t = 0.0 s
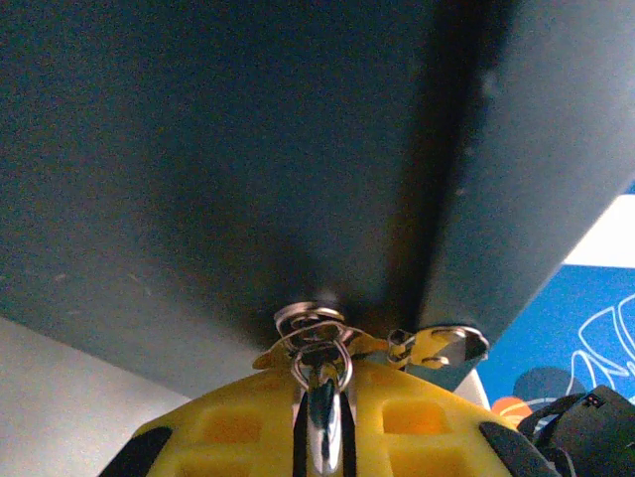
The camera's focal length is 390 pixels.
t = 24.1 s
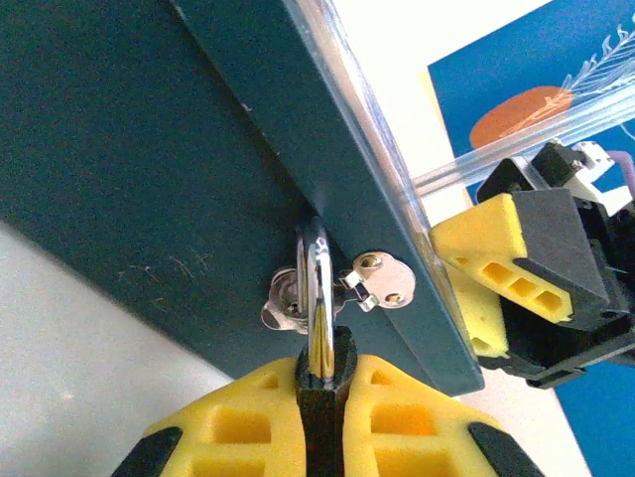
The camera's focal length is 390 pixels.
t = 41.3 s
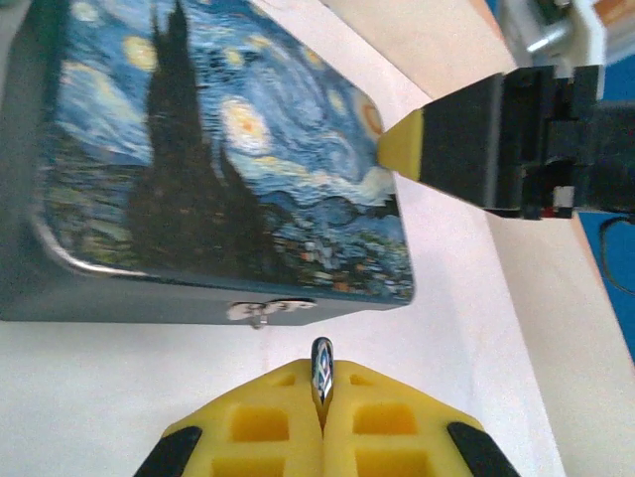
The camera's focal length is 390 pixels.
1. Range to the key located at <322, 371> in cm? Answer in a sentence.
I'd say 8 cm.
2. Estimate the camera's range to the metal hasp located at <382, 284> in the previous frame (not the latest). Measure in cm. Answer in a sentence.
It's roughly 10 cm from the lens.
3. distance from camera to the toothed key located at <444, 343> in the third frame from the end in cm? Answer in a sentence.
I'd say 8 cm.
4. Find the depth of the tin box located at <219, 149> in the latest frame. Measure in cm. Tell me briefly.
Maybe 13 cm.
